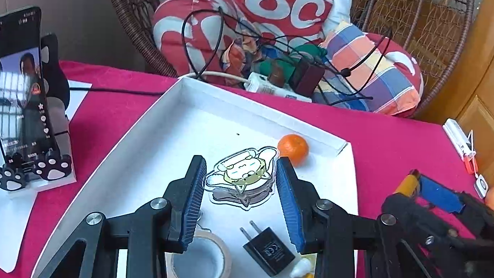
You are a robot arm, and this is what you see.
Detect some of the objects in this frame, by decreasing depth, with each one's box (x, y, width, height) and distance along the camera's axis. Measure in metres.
1. red patterned pillow: [366, 33, 58, 84]; 0.458 m
2. plaid cushion: [313, 22, 107, 93]; 0.441 m
3. white power strip: [244, 72, 68, 30]; 0.383 m
4. orange fruit: [277, 134, 32, 33]; 0.262 m
5. black power adapter: [240, 221, 55, 56]; 0.169 m
6. cartoon acrylic keychain: [205, 146, 72, 64]; 0.109 m

